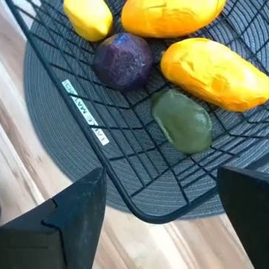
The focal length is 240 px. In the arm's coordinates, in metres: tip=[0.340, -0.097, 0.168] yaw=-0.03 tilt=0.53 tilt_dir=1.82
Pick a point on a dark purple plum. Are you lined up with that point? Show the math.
Dark purple plum: at (122, 60)
Where the gripper would land: (173, 173)
Error right in the image ~ -0.048 m
Error up in the image ~ 0.115 m
Image right, in the arm's axes = (cos(yaw), sin(yaw)) = (cos(-0.03), sin(-0.03)) = (1.000, -0.030)
Image up, in the arm's axes = (-sin(yaw), cos(yaw)) = (0.030, 1.000)
Move = error right * image right + error up * image up = -0.048 * (1.000, -0.030) + 0.115 * (0.030, 1.000) = (-0.045, 0.116) m
Goal = tip + move = (0.340, -0.097) + (-0.045, 0.116) = (0.295, 0.019) m
Length of the move = sqrt((-0.045)**2 + 0.116**2) = 0.124 m
Lined up (within 0.02 m)? 0.124 >= 0.02, so no
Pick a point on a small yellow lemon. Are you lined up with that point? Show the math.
Small yellow lemon: at (89, 17)
Where the gripper would land: (173, 173)
Error right in the image ~ -0.090 m
Error up in the image ~ 0.172 m
Image right, in the arm's axes = (cos(yaw), sin(yaw)) = (cos(-0.03), sin(-0.03)) = (1.000, -0.030)
Image up, in the arm's axes = (-sin(yaw), cos(yaw)) = (0.030, 1.000)
Move = error right * image right + error up * image up = -0.090 * (1.000, -0.030) + 0.172 * (0.030, 1.000) = (-0.085, 0.175) m
Goal = tip + move = (0.340, -0.097) + (-0.085, 0.175) = (0.255, 0.078) m
Length of the move = sqrt((-0.085)**2 + 0.175**2) = 0.195 m
Lined up (within 0.02 m)? 0.195 >= 0.02, so no
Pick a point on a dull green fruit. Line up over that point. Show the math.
Dull green fruit: at (182, 121)
Where the gripper would land: (173, 173)
Error right in the image ~ 0.010 m
Error up in the image ~ 0.052 m
Image right, in the arm's axes = (cos(yaw), sin(yaw)) = (cos(-0.03), sin(-0.03)) = (1.000, -0.030)
Image up, in the arm's axes = (-sin(yaw), cos(yaw)) = (0.030, 1.000)
Move = error right * image right + error up * image up = 0.010 * (1.000, -0.030) + 0.052 * (0.030, 1.000) = (0.012, 0.052) m
Goal = tip + move = (0.340, -0.097) + (0.012, 0.052) = (0.352, -0.045) m
Length of the move = sqrt(0.012**2 + 0.052**2) = 0.053 m
Lined up already (within 0.02 m)? 0.053 >= 0.02, so no
